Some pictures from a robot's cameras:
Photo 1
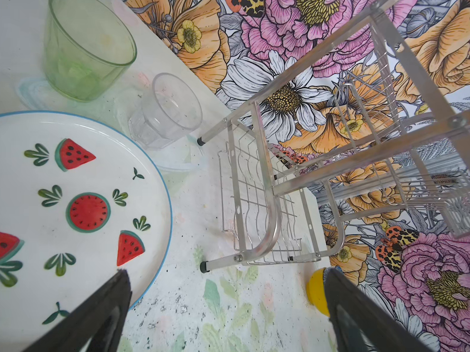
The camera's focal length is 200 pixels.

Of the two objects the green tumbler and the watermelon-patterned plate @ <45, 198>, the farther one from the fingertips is the green tumbler.
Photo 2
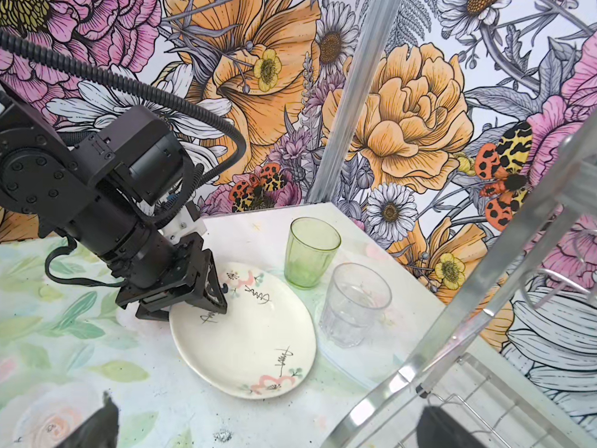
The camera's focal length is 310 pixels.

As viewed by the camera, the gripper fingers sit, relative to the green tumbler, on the left.
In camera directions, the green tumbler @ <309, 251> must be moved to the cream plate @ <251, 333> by 8 centimeters left, 11 centimeters down and 3 centimeters back.
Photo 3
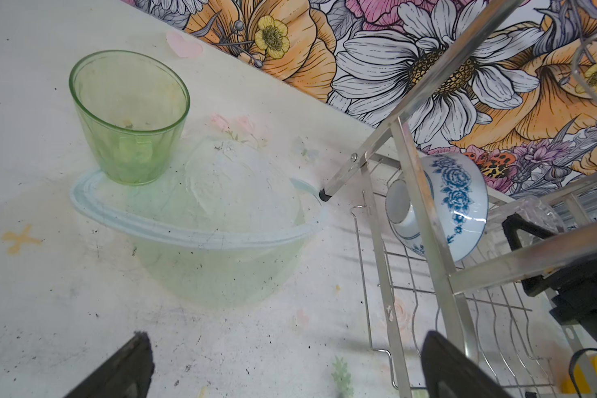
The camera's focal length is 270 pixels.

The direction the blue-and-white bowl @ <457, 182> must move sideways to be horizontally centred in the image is left.
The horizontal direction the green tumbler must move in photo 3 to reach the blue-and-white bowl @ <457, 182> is right.
